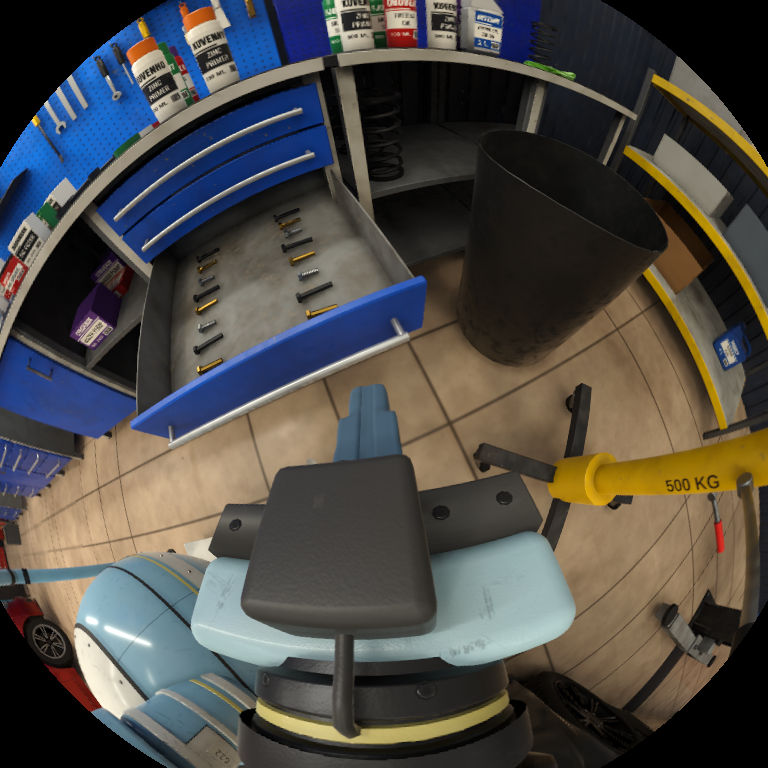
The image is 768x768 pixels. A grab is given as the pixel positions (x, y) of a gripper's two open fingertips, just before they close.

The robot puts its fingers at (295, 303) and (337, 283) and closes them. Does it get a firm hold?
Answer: Yes

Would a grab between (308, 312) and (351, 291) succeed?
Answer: No

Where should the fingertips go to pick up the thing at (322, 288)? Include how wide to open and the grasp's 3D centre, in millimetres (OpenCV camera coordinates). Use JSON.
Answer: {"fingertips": [[296, 303], [336, 282]], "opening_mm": 87, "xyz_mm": [-130, -175, 478]}

